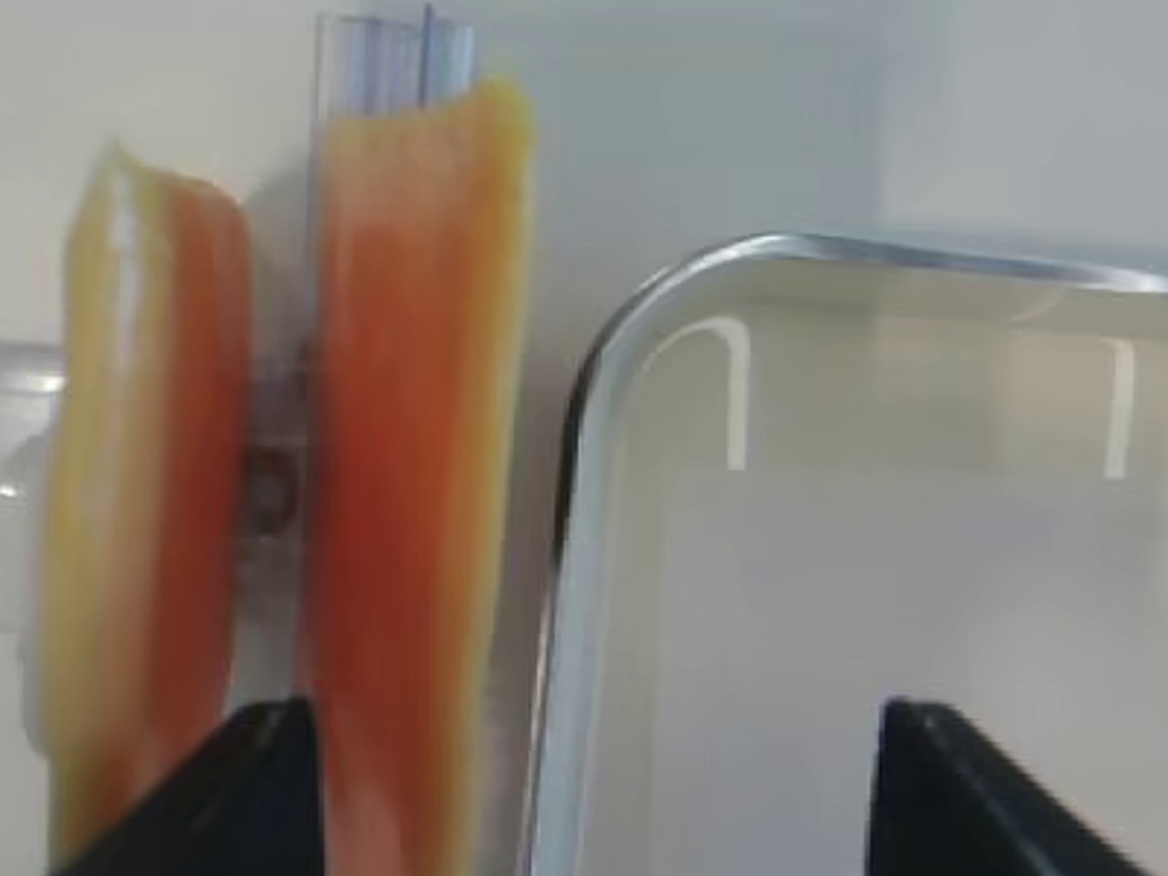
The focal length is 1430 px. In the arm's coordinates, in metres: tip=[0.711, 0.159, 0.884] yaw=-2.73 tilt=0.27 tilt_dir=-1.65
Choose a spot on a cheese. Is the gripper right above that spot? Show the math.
Cheese: pixel (419, 527)
Going straight down, the gripper lands at: (508, 530)
Offset right in the image ≈ -0.015 m
Offset up in the image ≈ 0.018 m
Image right, in the arm's axes = (cos(yaw), sin(yaw)) = (cos(-2.73), sin(-2.73)) = (-0.916, -0.400)
Image up, in the arm's axes = (-sin(yaw), cos(yaw)) = (0.400, -0.916)
Move = offset right * image right + offset up * image up = -0.015 * (-0.916, -0.400) + 0.018 * (0.400, -0.916) = (0.021, -0.010) m
Target = tip + move = (0.711, 0.159) + (0.021, -0.010) = (0.732, 0.149) m
Distance to move = sqrt(0.021^2 + (-0.010)^2) = 0.023 m
Lined up (within 0.02 m)? 0.023 >= 0.02, so no
